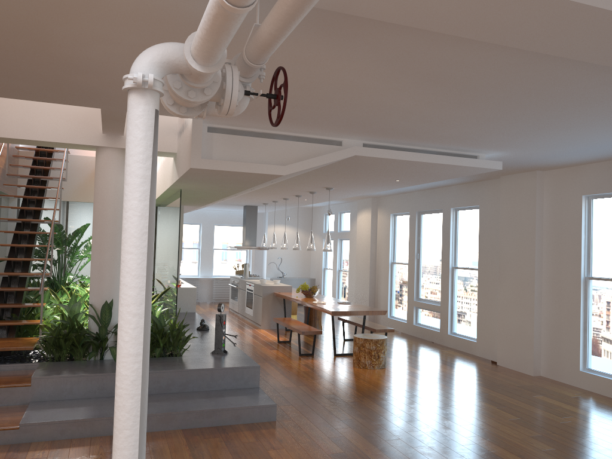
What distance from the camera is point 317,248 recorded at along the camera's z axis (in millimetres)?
14699

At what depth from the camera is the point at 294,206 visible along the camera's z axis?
40.1ft

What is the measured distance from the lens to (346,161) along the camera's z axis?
5687mm

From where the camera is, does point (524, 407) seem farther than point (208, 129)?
Yes

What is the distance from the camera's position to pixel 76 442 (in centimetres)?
417

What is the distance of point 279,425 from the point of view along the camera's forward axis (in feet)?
15.5

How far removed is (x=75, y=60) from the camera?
130 inches

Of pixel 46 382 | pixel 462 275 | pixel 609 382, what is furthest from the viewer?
pixel 462 275

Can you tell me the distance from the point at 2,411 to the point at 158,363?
1407 millimetres

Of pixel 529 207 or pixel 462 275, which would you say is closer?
pixel 529 207

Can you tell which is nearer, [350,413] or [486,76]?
[486,76]

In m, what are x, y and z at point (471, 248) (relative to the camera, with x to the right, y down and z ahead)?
(2.69, 0.31, 8.60)

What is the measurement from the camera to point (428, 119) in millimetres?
4473

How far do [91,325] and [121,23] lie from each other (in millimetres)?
3702

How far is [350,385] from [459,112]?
3.44m

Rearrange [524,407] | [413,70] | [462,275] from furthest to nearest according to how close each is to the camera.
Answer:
[462,275] → [524,407] → [413,70]

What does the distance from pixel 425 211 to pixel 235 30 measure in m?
8.59

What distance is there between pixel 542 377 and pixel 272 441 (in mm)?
4220

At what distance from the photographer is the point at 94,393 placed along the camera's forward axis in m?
4.86

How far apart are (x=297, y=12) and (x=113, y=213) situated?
431cm

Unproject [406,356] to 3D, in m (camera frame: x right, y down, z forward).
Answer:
(1.50, 1.91, 7.97)

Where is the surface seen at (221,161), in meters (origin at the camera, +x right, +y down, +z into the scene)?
(-0.77, -0.62, 4.81)

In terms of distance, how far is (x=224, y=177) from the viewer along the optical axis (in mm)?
5334
